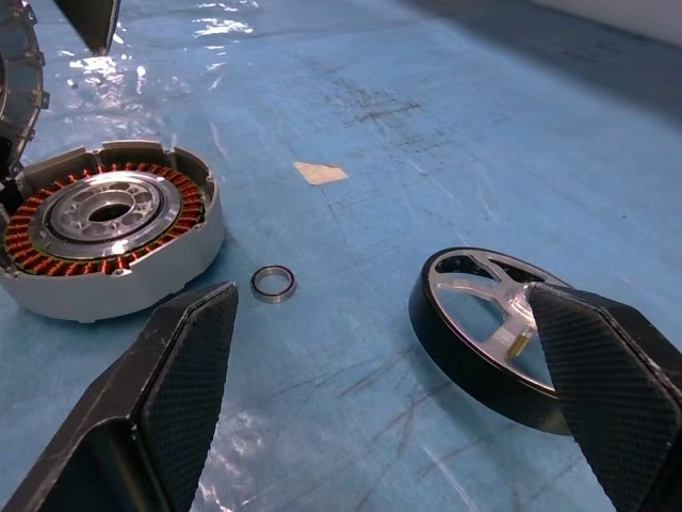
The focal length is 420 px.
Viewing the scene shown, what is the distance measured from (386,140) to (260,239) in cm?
12.8

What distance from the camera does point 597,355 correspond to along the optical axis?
0.076m

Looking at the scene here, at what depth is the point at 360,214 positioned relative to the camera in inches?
9.17

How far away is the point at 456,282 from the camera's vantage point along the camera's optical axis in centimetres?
15.8

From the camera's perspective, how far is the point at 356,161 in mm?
270

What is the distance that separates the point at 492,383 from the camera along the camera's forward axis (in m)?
0.127

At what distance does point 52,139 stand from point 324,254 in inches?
8.12

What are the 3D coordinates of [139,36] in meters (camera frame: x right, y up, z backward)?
(-0.192, 0.216, -0.409)

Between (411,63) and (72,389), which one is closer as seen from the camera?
(72,389)

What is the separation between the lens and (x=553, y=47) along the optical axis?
18.37 inches

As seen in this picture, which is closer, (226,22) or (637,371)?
(637,371)

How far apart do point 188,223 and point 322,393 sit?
0.090 meters

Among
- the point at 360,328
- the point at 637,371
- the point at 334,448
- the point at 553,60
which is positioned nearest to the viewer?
the point at 637,371

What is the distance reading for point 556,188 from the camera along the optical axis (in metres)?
0.266

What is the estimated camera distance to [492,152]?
0.291m

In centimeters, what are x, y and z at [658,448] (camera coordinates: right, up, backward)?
(4.7, -2.8, -6.1)

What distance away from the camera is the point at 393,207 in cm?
23.9

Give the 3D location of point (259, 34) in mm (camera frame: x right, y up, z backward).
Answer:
(-78, 230, -434)

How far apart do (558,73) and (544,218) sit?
25.7cm

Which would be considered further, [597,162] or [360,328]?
[597,162]

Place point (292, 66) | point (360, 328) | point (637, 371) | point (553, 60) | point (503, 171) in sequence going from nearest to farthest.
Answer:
1. point (637, 371)
2. point (360, 328)
3. point (503, 171)
4. point (292, 66)
5. point (553, 60)

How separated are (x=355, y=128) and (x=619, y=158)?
193 mm

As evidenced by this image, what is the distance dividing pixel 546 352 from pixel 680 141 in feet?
1.129
